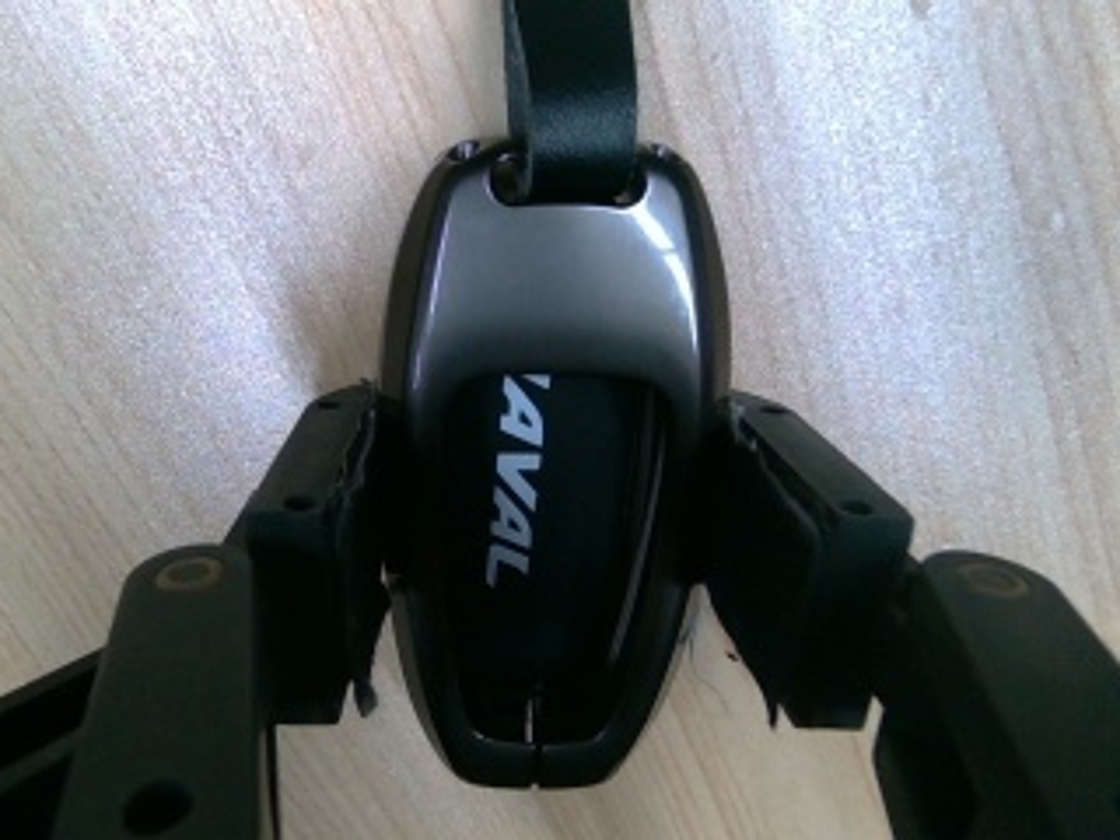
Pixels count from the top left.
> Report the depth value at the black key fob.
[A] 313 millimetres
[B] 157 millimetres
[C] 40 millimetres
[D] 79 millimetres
[D]
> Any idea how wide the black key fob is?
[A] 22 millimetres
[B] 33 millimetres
[B]
